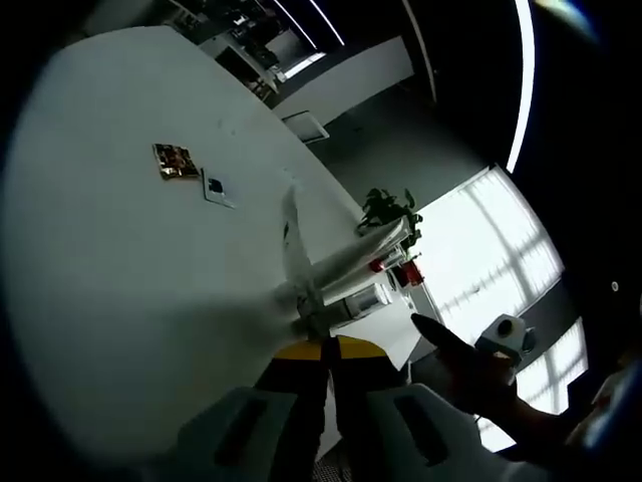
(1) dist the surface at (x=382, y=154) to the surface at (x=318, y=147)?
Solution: 1.20 meters.
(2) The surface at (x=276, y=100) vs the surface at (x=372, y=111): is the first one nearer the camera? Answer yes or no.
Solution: Yes.
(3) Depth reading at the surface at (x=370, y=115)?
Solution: 3.20 meters.
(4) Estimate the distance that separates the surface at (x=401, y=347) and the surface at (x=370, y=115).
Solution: 3.65 meters.
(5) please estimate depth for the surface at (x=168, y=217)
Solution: 0.17 meters.
